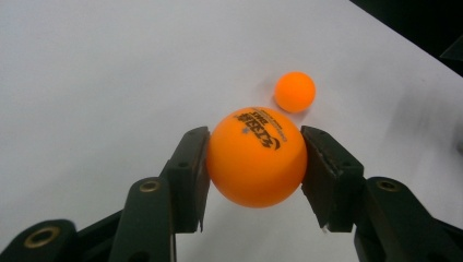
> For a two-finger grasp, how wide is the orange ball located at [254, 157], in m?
Approx. 0.033 m
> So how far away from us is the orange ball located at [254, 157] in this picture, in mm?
Approx. 68 mm
